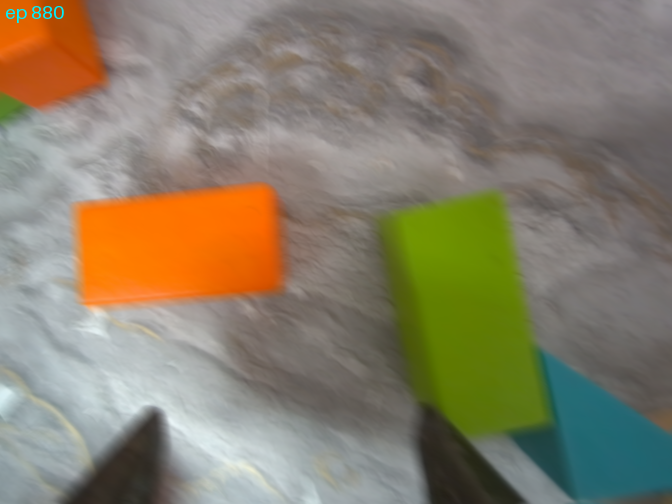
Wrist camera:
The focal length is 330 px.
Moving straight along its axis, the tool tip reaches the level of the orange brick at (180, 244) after 0.025 m.
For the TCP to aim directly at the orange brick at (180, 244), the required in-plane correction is 0.035 m to the left and 0.042 m up.
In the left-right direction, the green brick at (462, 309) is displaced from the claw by 0.046 m to the right.
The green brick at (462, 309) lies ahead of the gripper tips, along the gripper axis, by 0.011 m.
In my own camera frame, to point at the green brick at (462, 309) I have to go up.
